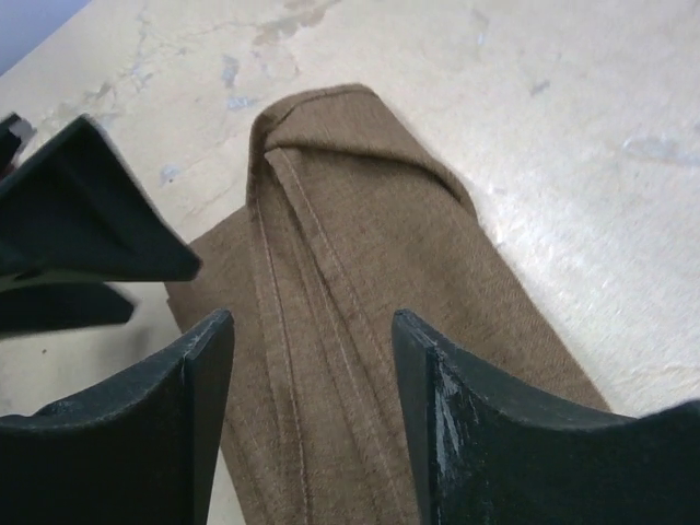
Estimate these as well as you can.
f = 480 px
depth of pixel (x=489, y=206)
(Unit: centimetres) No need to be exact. Maybe 22 cm.
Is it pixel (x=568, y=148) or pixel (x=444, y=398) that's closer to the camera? Pixel (x=444, y=398), I think.
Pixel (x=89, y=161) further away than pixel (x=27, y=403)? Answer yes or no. No
